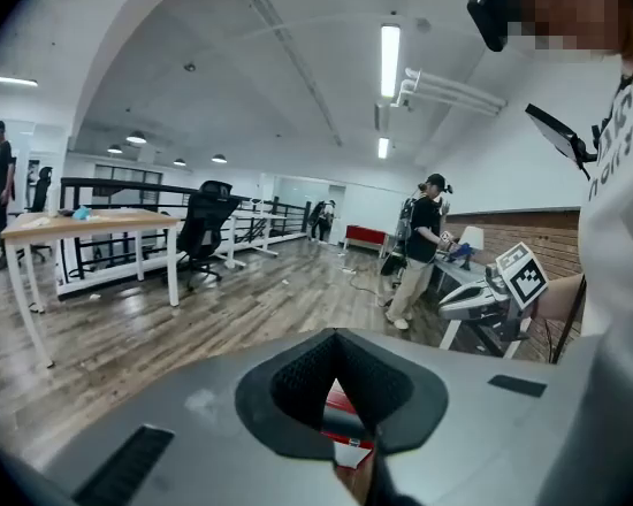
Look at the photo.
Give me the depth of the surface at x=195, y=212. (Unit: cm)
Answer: ~134cm
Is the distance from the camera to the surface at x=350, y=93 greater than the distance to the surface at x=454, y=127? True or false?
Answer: True
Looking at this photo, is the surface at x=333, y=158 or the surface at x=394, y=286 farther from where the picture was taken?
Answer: The surface at x=333, y=158
